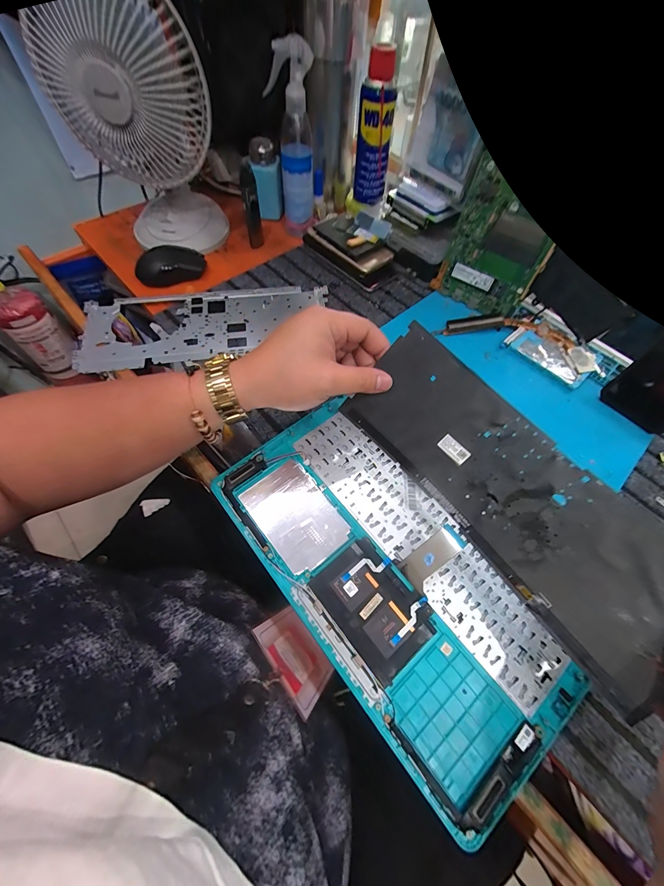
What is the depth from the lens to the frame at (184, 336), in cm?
46.3
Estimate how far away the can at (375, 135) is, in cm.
49.2
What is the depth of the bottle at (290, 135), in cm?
49.5
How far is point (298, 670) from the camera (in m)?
0.37
